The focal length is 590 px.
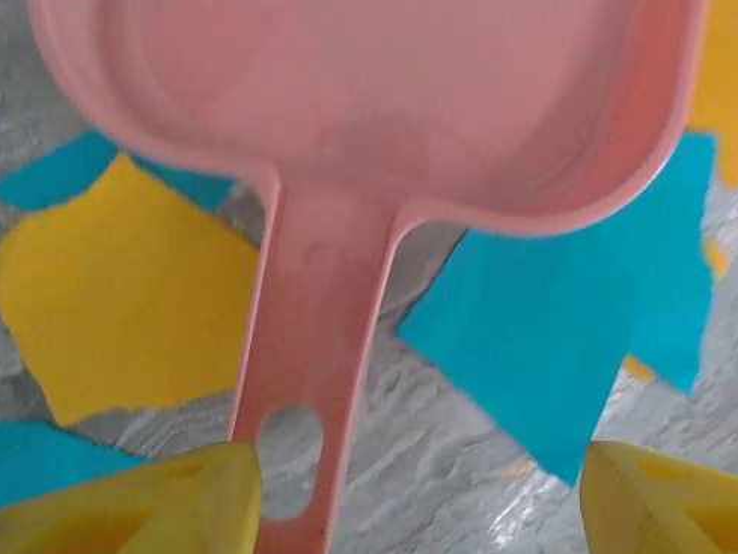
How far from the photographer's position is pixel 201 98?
5.81 inches

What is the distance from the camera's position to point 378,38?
145 millimetres

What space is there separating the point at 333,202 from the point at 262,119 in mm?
43

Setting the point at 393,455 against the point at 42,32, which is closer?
the point at 42,32

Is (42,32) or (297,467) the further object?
(297,467)

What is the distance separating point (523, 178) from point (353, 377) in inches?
2.70

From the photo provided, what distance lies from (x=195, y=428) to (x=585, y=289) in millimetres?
108

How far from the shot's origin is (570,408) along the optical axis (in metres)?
0.16

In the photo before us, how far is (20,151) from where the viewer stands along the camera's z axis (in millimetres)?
150

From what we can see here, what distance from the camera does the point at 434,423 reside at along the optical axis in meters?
0.16

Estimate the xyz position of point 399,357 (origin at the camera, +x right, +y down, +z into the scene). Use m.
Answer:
(0.008, 0.021, 0.156)

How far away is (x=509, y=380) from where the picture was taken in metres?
0.16

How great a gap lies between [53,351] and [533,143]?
13.3 cm

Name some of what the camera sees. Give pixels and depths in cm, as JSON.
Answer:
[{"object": "dustpan", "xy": [374, 42], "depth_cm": 14.5}]

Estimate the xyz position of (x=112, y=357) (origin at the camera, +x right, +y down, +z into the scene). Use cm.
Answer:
(-6.5, 2.0, 15.6)

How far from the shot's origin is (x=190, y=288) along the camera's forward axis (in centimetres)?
15.3

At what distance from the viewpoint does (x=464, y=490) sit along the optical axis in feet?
0.53
